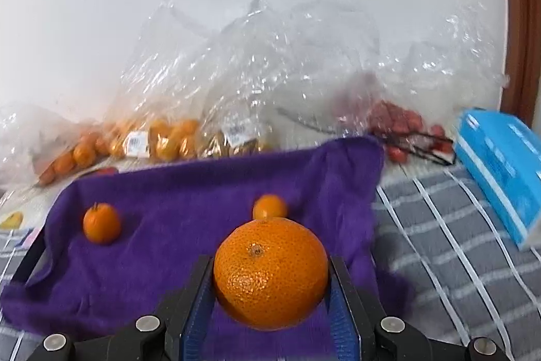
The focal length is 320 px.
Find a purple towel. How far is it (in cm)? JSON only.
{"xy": [176, 212], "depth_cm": 33.4}
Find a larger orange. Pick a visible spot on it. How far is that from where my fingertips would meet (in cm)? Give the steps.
Where the fingertips would meet: pixel (272, 271), depth ≈ 12.9 cm
Larger orange: pixel (271, 263), depth ≈ 9.9 cm
Forward = object depth - fingertip depth = 9.9 - 12.9 = -3.0 cm
Right of the fingertips ≈ -0.1 cm
Down from the fingertips ≈ -1.1 cm
Total distance = √(forward² + right² + down²) = √((-3.0)² + (-0.1)² + (-1.1)²) = 3.2 cm
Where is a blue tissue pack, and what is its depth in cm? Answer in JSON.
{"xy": [535, 193], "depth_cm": 19.4}
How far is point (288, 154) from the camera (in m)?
0.342
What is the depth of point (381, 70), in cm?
41.2
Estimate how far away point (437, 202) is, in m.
0.283
